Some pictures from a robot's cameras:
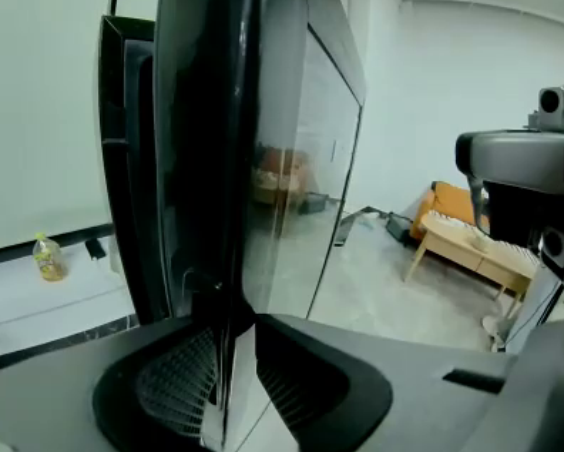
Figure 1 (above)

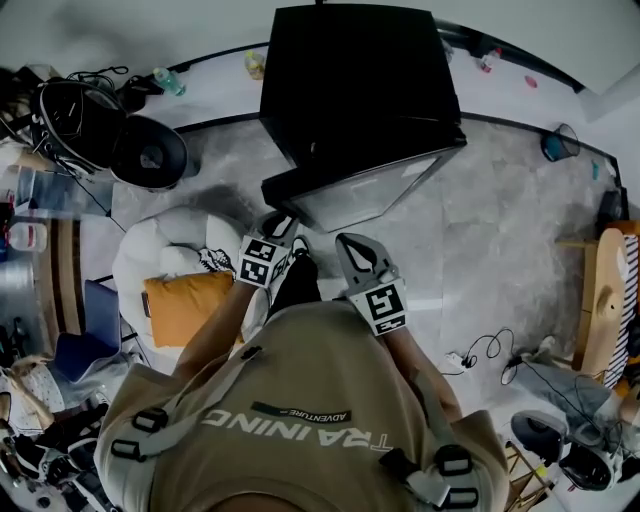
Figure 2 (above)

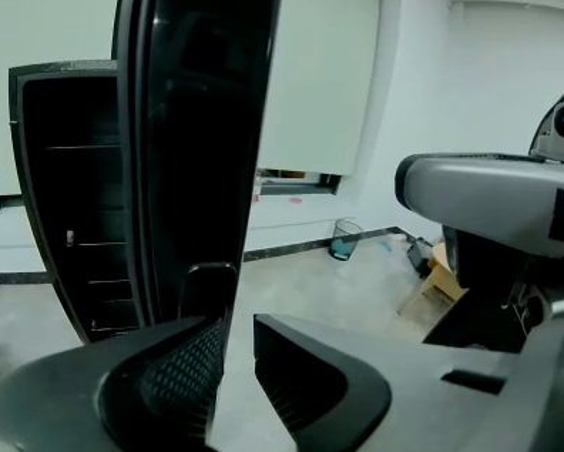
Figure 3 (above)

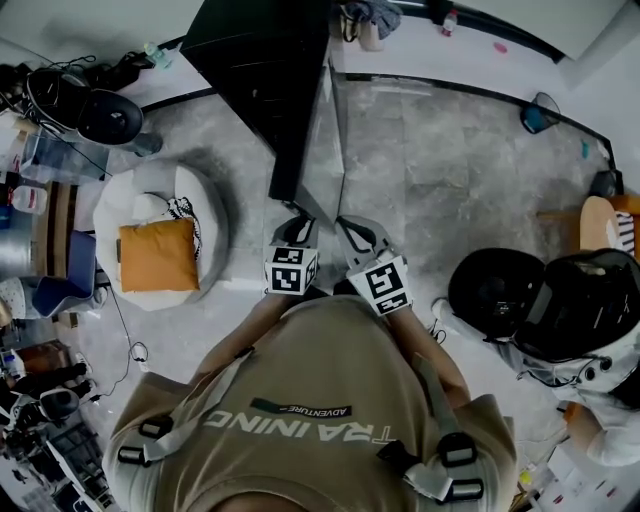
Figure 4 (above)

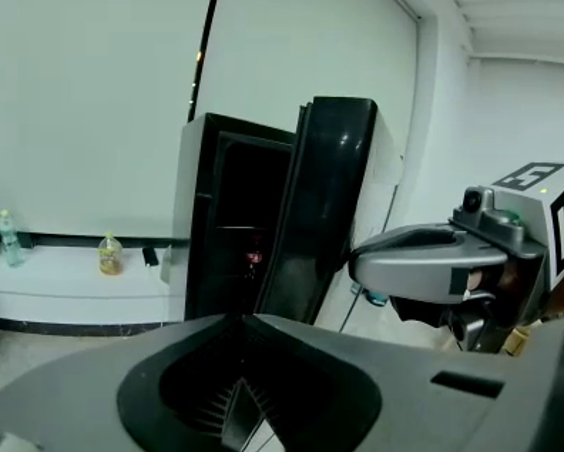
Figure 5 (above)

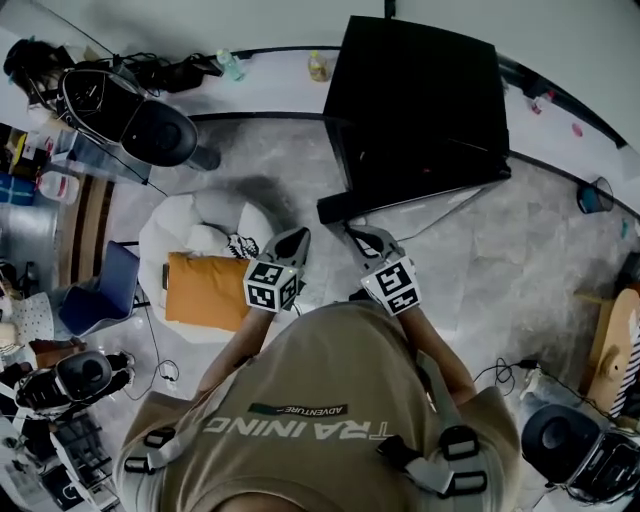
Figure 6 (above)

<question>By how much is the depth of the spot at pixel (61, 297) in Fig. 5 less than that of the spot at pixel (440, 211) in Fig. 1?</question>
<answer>1.423m.</answer>
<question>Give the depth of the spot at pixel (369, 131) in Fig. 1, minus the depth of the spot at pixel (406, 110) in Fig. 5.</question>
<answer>0.341m.</answer>
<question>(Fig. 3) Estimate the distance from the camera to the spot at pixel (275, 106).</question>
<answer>1.222m.</answer>
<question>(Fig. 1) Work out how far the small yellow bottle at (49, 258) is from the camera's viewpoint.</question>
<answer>0.497m.</answer>
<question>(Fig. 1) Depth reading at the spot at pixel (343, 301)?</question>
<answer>1.363m.</answer>
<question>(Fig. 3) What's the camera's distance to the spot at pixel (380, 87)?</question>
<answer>1.451m.</answer>
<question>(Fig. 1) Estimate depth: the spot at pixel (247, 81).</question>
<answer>0.064m.</answer>
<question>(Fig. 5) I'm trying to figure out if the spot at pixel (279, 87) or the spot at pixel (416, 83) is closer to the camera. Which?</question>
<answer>The spot at pixel (279, 87).</answer>
